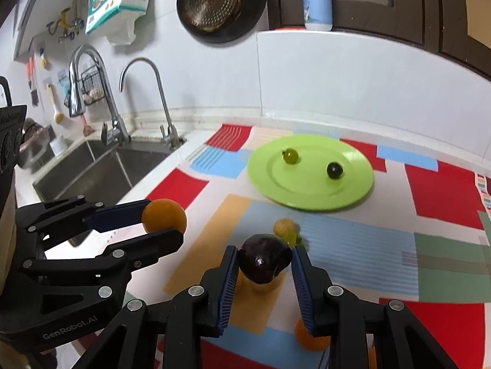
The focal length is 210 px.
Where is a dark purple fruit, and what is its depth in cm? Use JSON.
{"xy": [264, 259], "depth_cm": 10.6}
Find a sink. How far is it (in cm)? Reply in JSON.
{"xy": [102, 168], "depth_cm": 50.5}
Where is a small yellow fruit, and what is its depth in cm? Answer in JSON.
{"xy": [283, 226], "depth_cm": 25.0}
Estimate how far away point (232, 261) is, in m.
0.101
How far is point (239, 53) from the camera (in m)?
0.390
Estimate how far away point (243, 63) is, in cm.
40.6
